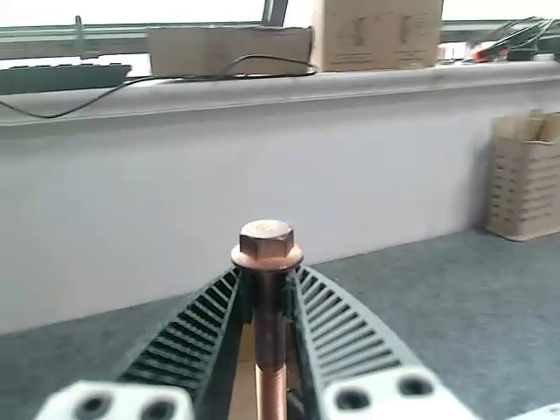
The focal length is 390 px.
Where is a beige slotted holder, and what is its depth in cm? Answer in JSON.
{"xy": [523, 209], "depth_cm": 63.1}
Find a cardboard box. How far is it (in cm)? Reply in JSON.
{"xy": [181, 50], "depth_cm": 45.9}
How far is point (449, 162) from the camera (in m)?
0.635
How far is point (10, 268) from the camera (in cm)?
44.7
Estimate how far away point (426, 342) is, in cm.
41.6
